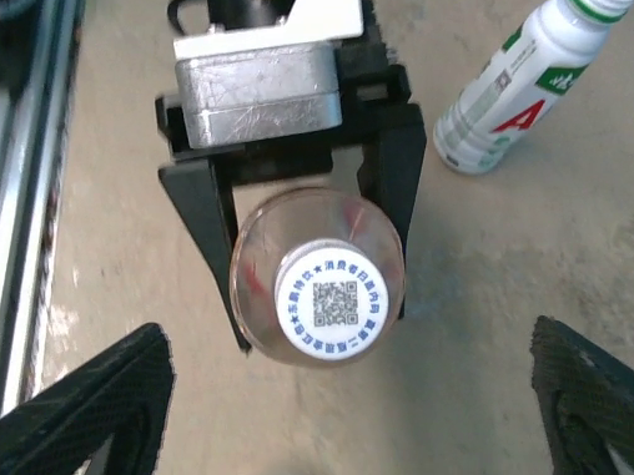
Q1. Is more or less of the white bottle at column 541, row 59 found on the photo's right half than on its left half?
A1. More

Q2. If a finger tracing straight across the picture must touch the white cap at column 333, row 304 before the white bottle at column 541, row 59, does it start from the right or left?
A2. Left

Q3. Would making a life-size cutout of the white cap at column 333, row 304 as large as the white bottle at column 541, row 59 really is require scaling it down?
A3. No

Q4. Pulled directly away from the camera, would the white bottle at column 541, row 59 lead the way ahead of the white cap at column 333, row 304?
A4. Yes

Q5. If the white cap at column 333, row 304 and the white bottle at column 541, row 59 were moved into a crowded drawer, which would need the smaller clear patch, the white cap at column 333, row 304 or the white bottle at column 541, row 59?
A5. The white cap

